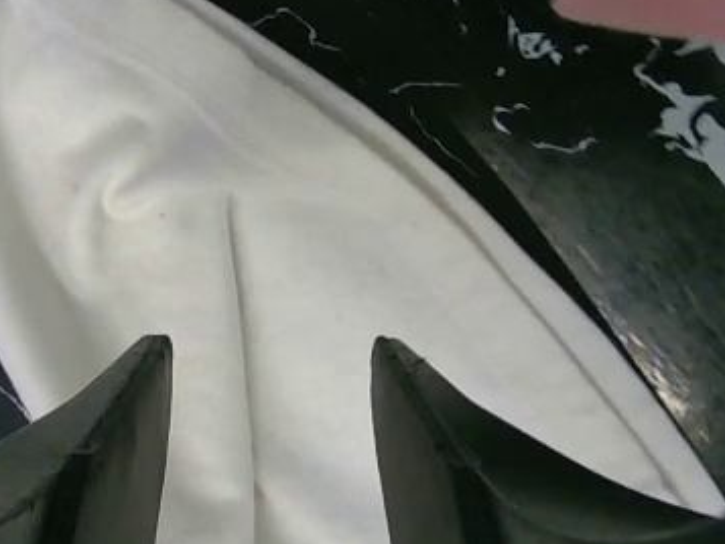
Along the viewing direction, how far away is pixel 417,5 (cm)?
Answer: 18.1 cm
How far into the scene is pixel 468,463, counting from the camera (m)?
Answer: 0.090 m
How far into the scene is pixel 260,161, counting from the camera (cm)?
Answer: 19.9 cm
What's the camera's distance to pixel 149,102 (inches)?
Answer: 7.7 in
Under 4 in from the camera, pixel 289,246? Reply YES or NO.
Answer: NO
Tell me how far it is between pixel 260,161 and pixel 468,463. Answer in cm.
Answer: 12.6 cm
